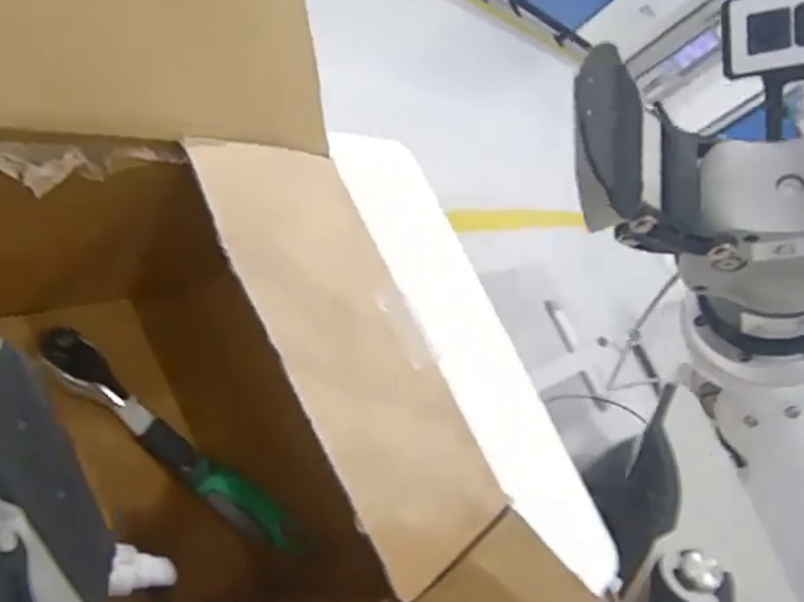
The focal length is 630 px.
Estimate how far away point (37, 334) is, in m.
0.369
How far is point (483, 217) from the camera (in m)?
2.591
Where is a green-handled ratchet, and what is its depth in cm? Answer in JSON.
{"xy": [174, 441], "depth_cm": 38.7}
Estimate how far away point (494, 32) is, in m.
3.704
